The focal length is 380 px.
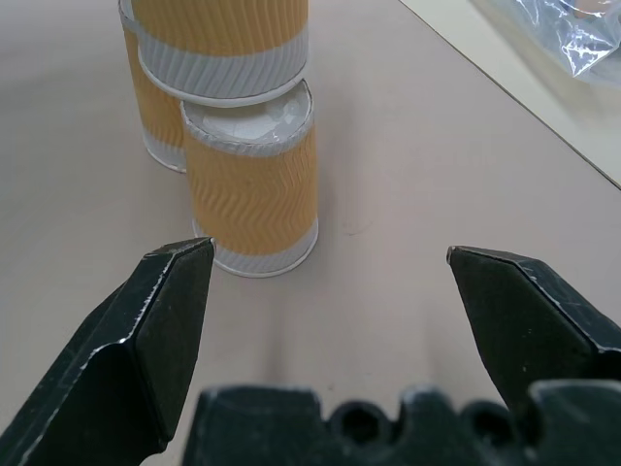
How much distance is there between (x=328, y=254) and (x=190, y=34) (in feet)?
0.436

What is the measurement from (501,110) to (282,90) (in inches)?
9.17

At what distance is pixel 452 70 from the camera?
33.4 cm

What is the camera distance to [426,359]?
0.191 metres

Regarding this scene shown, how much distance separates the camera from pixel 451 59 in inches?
13.48

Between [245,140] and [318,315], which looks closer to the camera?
[245,140]

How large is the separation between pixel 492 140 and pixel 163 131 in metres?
0.233

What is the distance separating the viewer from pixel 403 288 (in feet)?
0.700

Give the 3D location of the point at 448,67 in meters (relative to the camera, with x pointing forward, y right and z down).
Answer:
(0.336, 0.125, -0.144)

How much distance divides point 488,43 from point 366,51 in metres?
0.112

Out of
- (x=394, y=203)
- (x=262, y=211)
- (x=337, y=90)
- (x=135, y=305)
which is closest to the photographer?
(x=135, y=305)

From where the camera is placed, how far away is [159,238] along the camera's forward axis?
0.718 feet

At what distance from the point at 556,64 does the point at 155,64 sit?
1.071 ft

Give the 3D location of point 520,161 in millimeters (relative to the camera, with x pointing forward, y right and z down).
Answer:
(278, 156, -51)

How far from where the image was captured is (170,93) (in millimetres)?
148

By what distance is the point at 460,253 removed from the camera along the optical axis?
0.099 metres

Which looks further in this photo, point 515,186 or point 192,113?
point 515,186

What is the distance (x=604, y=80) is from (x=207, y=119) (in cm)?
34.0

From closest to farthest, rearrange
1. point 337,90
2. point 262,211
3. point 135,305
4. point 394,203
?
point 135,305, point 262,211, point 394,203, point 337,90

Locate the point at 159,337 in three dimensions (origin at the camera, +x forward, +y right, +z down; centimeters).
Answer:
(6.5, -2.5, 1.8)

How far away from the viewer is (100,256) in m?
0.209

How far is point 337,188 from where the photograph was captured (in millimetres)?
250

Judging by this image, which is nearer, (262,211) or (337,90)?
(262,211)
